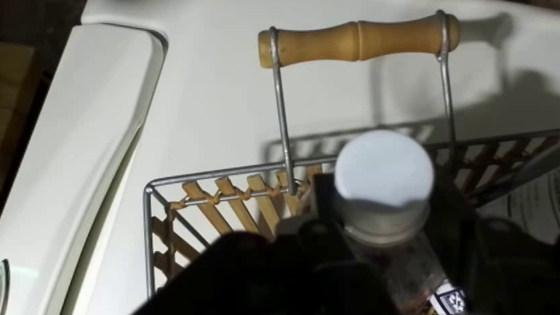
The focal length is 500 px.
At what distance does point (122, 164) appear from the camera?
15.77 inches

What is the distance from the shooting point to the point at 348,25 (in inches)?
10.35

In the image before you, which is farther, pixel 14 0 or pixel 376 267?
pixel 14 0

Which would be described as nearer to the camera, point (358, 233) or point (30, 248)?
point (358, 233)

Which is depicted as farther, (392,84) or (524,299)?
(392,84)

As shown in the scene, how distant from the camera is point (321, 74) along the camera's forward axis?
0.402 meters

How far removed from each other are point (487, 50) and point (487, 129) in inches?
2.79

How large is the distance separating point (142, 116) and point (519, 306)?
1.172 feet

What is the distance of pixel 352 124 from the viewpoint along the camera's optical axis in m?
0.390

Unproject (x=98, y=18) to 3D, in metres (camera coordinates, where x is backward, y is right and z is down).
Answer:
(-0.434, -0.157, -0.121)

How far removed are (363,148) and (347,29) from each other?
129mm

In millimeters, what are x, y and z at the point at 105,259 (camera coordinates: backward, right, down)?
(-371, -128, 75)

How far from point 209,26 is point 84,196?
169mm

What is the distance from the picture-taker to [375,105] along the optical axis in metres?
0.395

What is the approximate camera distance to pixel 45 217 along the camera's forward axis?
0.407 meters

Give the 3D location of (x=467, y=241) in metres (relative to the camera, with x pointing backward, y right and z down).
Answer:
(-0.131, 0.050, 0.022)

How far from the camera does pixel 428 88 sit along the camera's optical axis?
398 millimetres

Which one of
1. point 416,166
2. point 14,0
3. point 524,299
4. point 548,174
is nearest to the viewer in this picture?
point 524,299

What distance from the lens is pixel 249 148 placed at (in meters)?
0.387

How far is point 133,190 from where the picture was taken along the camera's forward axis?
1.251ft

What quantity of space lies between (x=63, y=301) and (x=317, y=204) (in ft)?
0.990

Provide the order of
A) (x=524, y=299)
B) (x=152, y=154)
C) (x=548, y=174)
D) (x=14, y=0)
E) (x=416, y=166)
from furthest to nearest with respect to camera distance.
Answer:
1. (x=14, y=0)
2. (x=152, y=154)
3. (x=548, y=174)
4. (x=416, y=166)
5. (x=524, y=299)

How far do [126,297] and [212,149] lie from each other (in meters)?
0.124
